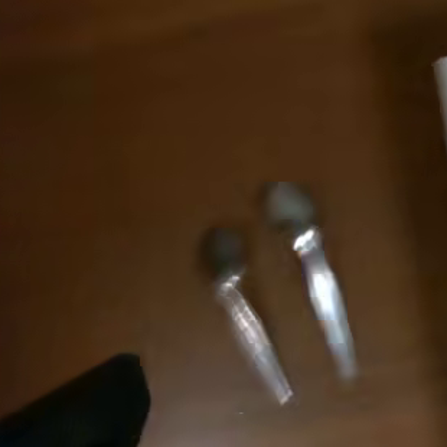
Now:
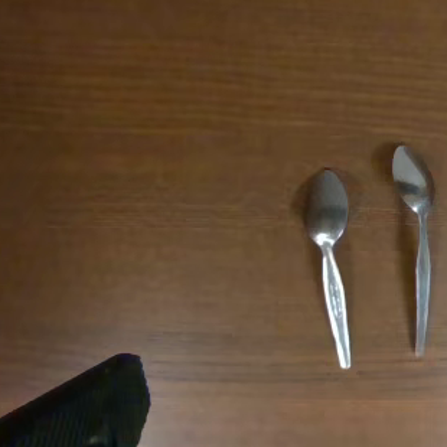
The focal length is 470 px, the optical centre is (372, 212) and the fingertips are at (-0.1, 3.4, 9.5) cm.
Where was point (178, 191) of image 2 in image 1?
[95, 268]
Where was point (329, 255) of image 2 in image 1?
[238, 296]
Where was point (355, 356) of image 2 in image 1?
[293, 385]
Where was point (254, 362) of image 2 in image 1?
[200, 411]
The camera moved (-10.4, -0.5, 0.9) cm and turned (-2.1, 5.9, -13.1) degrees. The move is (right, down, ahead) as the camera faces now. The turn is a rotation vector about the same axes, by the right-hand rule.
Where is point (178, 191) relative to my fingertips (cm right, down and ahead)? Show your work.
In image 1: (95, 268)
Lens distortion: small
Corrected for the turn = (95, 268) rotated by (2.1, -5.9, 13.1) degrees = (22, 180)
Disparity in x = 22 - 178 = -156 px
Pixels from centre = 22 - 372 = -350 px
Depth = (focal length * move right - pixels from centre * move ahead) / disparity = (470 * (-10.4) - (-350) * 0.9) / (-156) = (-4888 - (-315)) / (-156) = -4573 / (-156) = 29.3 cm
Right of the camera = (x - centre x) * depth / focal length = (178 - 372) * 29.3 / 470 = -12.1 cm
Down from the camera = (y - centre y) * depth / focal length = (191 - 212) * 29.3 / 470 = -1.3 cm
From the fingertips = (right, down, depth) - fingertips = (-12.1, -1.3, 29.3) - (-0.1, 3.4, 9.5) = (-12.0, -4.7, 19.8) cm
Would the fingertips close on that exact spot? no
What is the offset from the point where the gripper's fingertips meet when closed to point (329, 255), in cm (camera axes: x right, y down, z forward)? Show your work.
In image 1: (238, 296)
Lens distortion: small
Corrected for the turn = (238, 296) rotated by (2.1, -5.9, 13.1) degrees = (171, 242)
Disparity in x = 171 - 329 = -158 px
Pixels from centre = 171 - 372 = -201 px
Depth = (focal length * move right - pixels from centre * move ahead) / disparity = (470 * (-10.4) - (-201) * 0.9) / (-158) = (-4888 - (-180.9)) / (-158) = -4707.1 / (-158) = 29.8 cm
Right of the camera = (x - centre x) * depth / focal length = (329 - 372) * 29.8 / 470 = -2.7 cm
Down from the camera = (y - centre y) * depth / focal length = (255 - 212) * 29.8 / 470 = 2.7 cm
From the fingertips = (right, down, depth) - fingertips = (-2.7, 2.7, 29.8) - (-0.1, 3.4, 9.5) = (-2.6, -0.7, 20.3) cm
Would the fingertips close on that exact spot? no
